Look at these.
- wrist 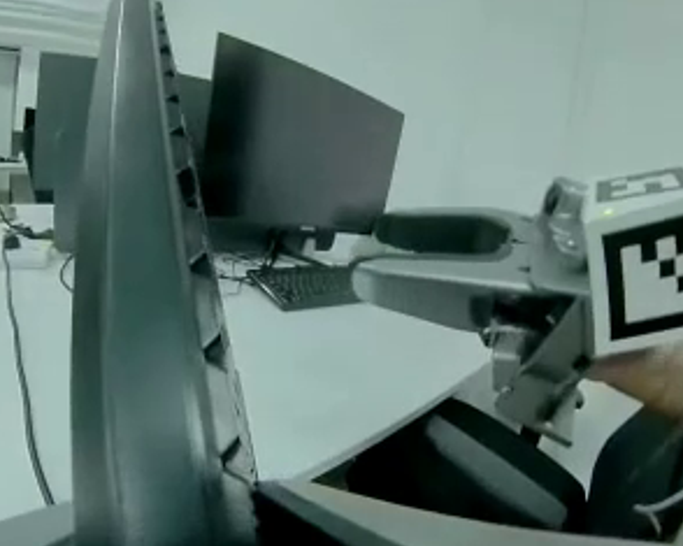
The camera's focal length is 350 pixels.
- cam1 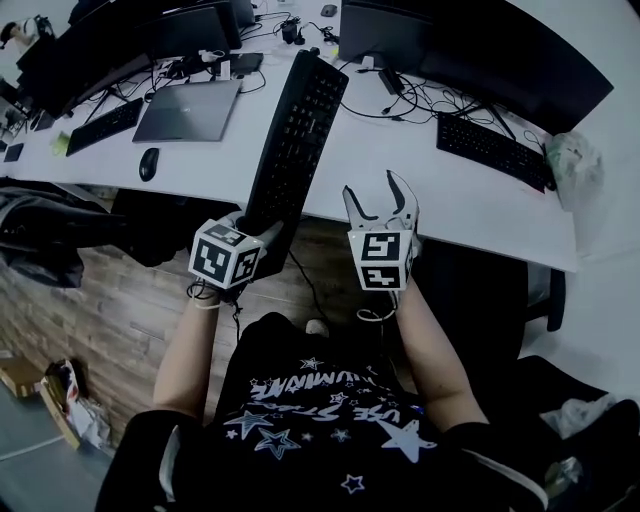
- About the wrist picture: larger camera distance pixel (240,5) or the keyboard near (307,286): Pixel (240,5)
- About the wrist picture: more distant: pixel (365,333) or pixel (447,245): Pixel (365,333)
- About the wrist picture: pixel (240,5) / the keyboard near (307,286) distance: 197.6 centimetres
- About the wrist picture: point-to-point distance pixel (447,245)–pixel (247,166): 51.2 centimetres
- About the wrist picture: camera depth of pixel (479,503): 41.3 centimetres
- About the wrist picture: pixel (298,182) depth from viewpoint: 79.7 centimetres
